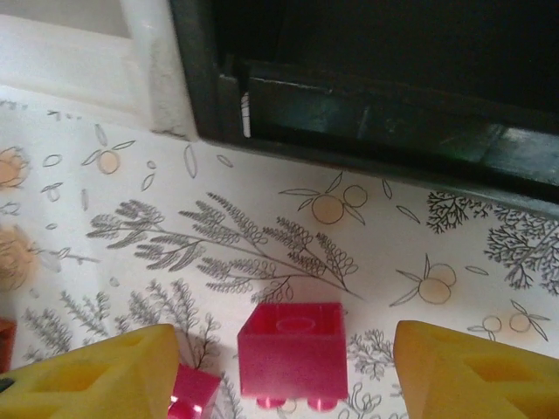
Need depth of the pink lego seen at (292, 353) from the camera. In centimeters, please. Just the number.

9.8

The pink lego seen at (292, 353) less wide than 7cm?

yes

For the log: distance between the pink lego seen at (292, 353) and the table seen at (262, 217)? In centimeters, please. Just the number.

5.1

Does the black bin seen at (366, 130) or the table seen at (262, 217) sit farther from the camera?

table

